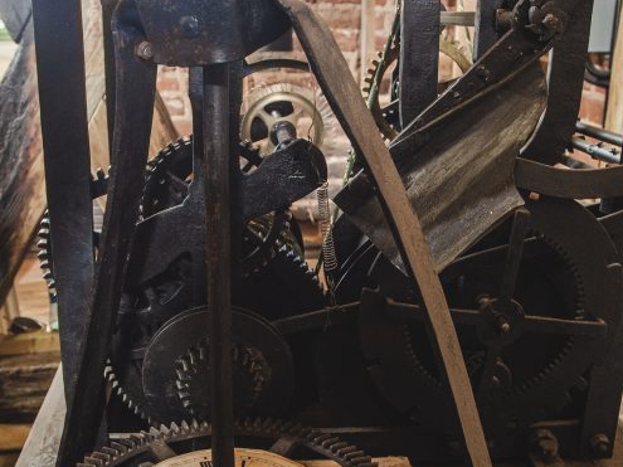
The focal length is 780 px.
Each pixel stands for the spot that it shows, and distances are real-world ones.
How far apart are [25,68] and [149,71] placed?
1.19 metres

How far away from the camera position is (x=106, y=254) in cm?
108

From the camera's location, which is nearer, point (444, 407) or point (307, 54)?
point (307, 54)

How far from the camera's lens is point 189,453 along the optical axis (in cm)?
115

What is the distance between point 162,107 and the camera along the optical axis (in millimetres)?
3042

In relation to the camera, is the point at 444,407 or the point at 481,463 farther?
the point at 444,407

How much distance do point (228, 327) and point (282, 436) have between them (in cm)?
33

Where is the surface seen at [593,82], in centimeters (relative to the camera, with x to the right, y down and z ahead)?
(95, -51, 264)

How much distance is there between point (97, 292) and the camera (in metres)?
1.10

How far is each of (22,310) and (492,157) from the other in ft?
11.7

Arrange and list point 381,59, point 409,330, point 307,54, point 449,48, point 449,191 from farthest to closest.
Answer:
point 449,48
point 381,59
point 409,330
point 449,191
point 307,54

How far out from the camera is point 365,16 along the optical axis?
11.9 feet

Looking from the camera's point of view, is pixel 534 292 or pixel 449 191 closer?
pixel 449 191

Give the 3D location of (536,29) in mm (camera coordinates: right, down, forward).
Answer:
(332, -300, 1162)

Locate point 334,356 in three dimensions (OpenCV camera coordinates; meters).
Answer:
(0.04, 0.23, 1.42)

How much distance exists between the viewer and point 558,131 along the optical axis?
1.30m

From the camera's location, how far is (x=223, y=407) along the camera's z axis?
0.96 meters

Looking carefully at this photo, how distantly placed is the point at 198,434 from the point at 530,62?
76 cm

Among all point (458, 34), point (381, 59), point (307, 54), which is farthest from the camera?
point (458, 34)

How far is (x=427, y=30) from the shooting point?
1.25 metres

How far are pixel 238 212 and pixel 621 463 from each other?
0.84 metres

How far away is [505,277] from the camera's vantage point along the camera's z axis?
1258 mm

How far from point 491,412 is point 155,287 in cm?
62
